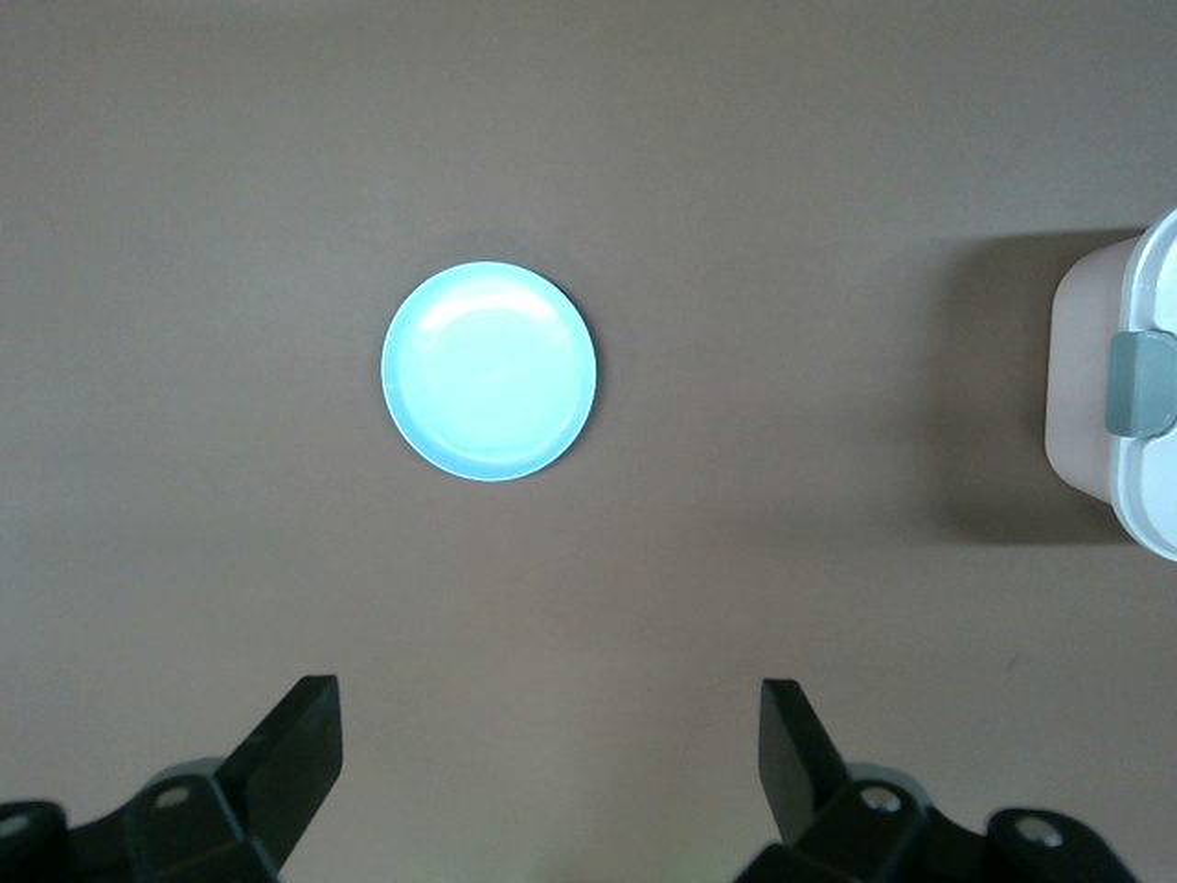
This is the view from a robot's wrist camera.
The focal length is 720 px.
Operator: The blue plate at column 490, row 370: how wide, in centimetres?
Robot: I'd say 18.5 cm.
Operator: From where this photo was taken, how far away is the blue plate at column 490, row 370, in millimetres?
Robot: It's 616 mm away.
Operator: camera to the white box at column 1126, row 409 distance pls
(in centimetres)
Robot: About 43.6 cm from the camera.
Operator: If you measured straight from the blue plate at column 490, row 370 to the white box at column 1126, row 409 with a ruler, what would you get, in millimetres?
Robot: Looks like 458 mm.
